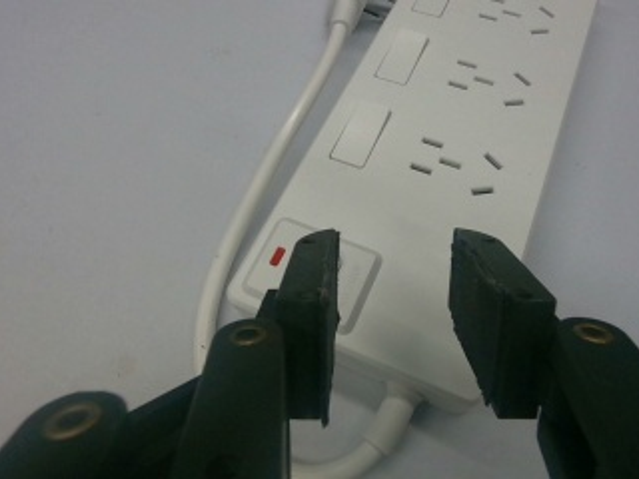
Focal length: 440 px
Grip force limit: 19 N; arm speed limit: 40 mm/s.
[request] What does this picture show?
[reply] Your dark gripper jaws are open over one end of a white power strip lying on a pale surface.
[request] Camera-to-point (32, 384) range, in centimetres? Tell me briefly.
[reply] Maybe 16.2 centimetres.
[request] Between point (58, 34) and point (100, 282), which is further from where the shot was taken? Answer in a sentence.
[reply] It would be point (58, 34).
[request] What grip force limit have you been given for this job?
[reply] 19 N
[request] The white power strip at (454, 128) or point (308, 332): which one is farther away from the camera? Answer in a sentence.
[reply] The white power strip at (454, 128) is further away.
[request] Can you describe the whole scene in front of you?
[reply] A white multi-socket power strip lies at an angle on a plain, pale surface, with a row of switches beside its outlets. Its white cord leaves the near end and runs back along the left side. Your two dark gripper fingers reach in from the bottom of the view.
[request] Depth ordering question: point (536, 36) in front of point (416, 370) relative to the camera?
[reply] Nope.
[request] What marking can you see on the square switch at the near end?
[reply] A small red mark
